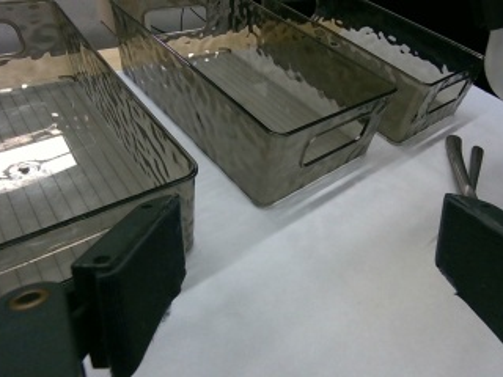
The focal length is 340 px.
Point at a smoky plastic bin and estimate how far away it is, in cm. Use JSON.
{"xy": [271, 99], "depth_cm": 39.8}
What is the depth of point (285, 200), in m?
0.292
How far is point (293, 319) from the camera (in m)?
0.220
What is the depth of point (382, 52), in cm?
50.8
